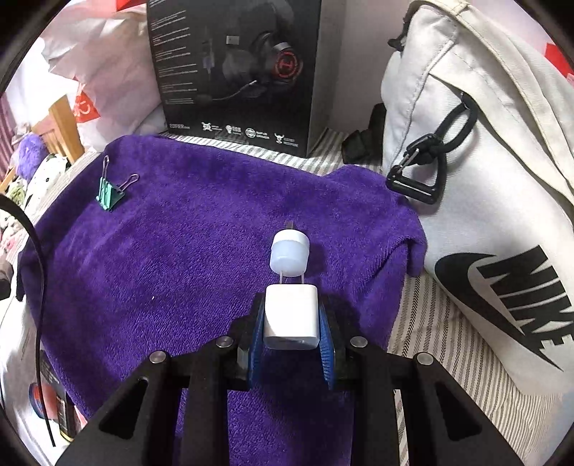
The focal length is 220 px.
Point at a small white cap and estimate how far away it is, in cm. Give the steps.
Position in the image: (290, 256)
Edges: (287, 277), (292, 229)
Apparent size = √((292 - 287)² + (277 - 229)²) = 48 px
Actual size ≈ 2.9 cm
Distance = focal length · actual size / apparent size = 220 · 2.9 / 48 = 13.3 cm
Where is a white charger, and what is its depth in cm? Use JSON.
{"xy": [291, 317], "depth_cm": 9.9}
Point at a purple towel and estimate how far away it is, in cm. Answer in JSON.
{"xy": [201, 251], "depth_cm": 14.6}
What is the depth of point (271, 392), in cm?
9.9
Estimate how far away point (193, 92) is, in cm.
19.0
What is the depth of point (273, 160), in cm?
21.7
